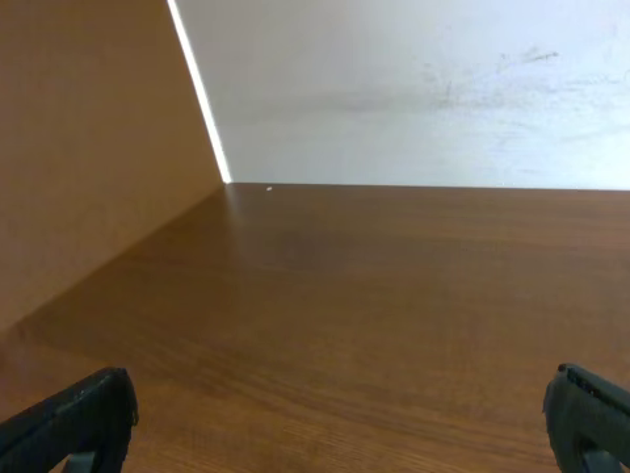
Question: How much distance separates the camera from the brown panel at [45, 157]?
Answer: 0.514 m

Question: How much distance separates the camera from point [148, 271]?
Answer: 0.548 m

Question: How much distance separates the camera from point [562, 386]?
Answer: 0.085 m

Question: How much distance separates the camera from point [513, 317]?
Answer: 0.353 m

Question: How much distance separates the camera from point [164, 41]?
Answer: 0.659 m

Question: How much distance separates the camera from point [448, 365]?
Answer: 0.320 m

